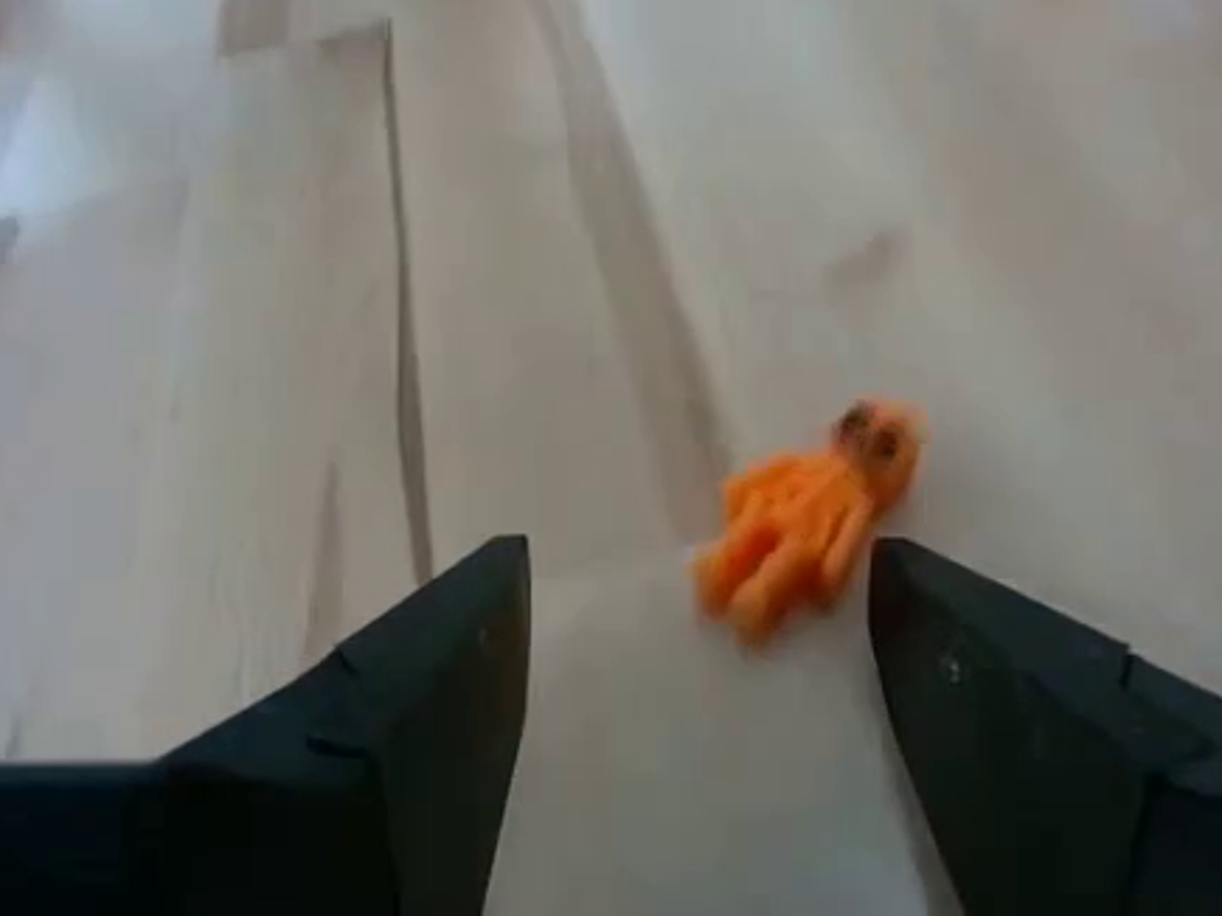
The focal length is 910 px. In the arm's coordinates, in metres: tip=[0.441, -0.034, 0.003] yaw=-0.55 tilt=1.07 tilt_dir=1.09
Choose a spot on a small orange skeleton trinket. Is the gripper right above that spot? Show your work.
Small orange skeleton trinket: pixel (810, 498)
Where the gripper would land: (704, 579)
Gap right in the picture ≈ 0.013 m
Gap up in the picture ≈ 0.007 m
Picture right, in the arm's axes = (cos(yaw), sin(yaw)) = (cos(-0.55), sin(-0.55)) = (0.853, -0.523)
Picture up, in the arm's axes = (-sin(yaw), cos(yaw)) = (0.523, 0.853)
Move = gap right × picture right + gap up × picture up = 0.013 × (0.853, -0.523) + 0.007 × (0.523, 0.853) = (0.015, -0.001) m
Goal = tip + move = (0.441, -0.034) + (0.015, -0.001) = (0.456, -0.035) m
Distance to move = √(0.015² + (-0.001)²) = 0.015 m
Lined up (within 0.02 m)? 0.015 < 0.02, so yes
